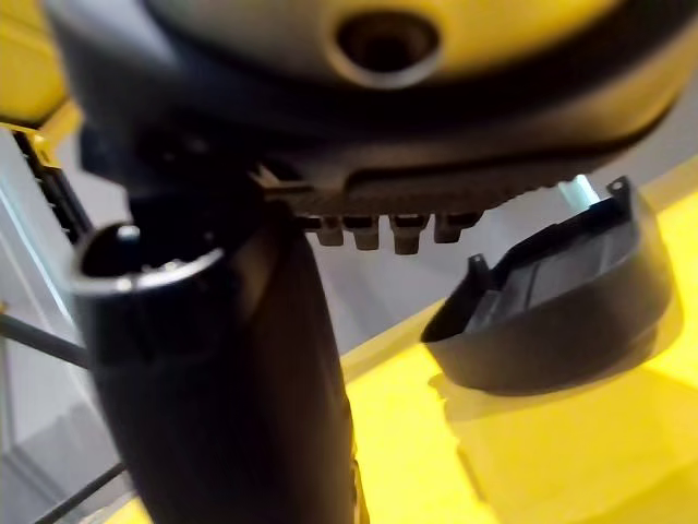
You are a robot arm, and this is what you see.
Find the depth of the black housing at pixel 556,317. In centimetres, please. Number only.
14.7

quick q: the surface at 242,293 farther from cam than the surface at 681,401?
nope

